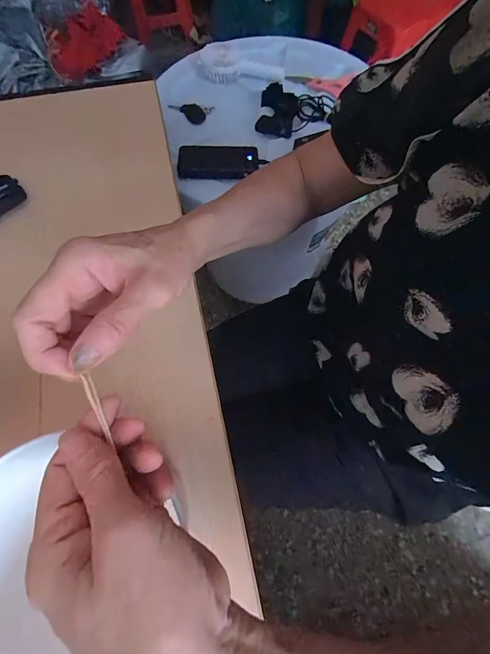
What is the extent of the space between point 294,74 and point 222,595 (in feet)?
3.00

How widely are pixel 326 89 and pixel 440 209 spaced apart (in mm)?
627

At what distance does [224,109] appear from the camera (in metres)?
0.65

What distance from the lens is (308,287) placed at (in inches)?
17.73

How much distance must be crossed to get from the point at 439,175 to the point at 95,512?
0.951 feet

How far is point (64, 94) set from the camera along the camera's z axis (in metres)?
0.52

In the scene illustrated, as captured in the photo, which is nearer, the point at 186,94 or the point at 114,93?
the point at 114,93

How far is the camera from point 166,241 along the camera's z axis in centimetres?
20.4

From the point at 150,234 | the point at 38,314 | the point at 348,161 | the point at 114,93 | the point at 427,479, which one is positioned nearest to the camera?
the point at 38,314

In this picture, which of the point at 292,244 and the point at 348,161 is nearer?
the point at 348,161

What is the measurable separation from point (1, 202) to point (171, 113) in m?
0.42

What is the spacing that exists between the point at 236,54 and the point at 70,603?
931 mm

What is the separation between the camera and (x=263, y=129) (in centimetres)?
62.3

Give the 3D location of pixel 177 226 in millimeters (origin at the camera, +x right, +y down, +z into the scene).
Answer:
(-50, -78, 222)

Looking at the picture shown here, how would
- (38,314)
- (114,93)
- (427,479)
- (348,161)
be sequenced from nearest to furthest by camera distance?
1. (38,314)
2. (348,161)
3. (427,479)
4. (114,93)

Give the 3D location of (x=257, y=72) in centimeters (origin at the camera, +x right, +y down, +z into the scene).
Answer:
(2.9, -62.2, 67.1)

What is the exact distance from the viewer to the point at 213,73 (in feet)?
2.15

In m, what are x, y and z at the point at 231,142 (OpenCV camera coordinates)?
(-0.029, -0.401, 0.614)

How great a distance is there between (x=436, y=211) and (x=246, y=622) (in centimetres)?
26.8

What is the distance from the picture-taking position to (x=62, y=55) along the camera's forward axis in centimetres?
85.5

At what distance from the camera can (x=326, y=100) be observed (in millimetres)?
616

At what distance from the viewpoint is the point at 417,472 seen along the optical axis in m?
0.41

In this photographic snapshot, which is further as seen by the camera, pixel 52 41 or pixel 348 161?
pixel 52 41
